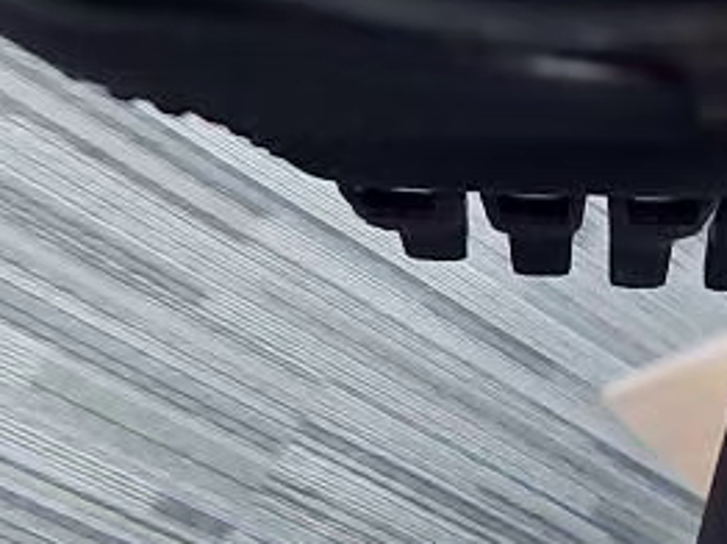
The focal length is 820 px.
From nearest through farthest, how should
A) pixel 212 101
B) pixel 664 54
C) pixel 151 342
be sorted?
pixel 664 54, pixel 212 101, pixel 151 342

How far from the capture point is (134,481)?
1.939 ft

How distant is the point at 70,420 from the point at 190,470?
0.253 ft

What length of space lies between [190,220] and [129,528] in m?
0.212

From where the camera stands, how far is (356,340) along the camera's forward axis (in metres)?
0.639

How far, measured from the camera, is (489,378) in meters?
0.647

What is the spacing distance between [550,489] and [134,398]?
11.85 inches

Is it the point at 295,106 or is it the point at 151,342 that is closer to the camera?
the point at 295,106

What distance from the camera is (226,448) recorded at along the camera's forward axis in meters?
0.604

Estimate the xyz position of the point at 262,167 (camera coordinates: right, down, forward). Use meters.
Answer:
(-0.069, -0.075, 0.663)

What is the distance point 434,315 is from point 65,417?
25.1 centimetres

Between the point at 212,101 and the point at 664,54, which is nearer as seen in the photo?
the point at 664,54

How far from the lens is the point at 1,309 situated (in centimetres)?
61.0

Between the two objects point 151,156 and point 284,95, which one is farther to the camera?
point 151,156

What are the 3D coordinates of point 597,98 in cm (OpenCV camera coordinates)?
(1.5, -1.2, 5.5)

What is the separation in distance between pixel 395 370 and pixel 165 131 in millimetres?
231

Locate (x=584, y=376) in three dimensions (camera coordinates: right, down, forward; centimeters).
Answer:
(17.7, 8.5, 66.1)

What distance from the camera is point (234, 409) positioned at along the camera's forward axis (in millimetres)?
613

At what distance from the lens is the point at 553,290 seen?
0.676 meters

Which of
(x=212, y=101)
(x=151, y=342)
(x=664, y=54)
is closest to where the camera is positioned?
(x=664, y=54)

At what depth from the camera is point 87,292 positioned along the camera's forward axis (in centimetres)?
61.9

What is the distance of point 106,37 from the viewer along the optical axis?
0.199 ft

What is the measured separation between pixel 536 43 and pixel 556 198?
0.046 metres
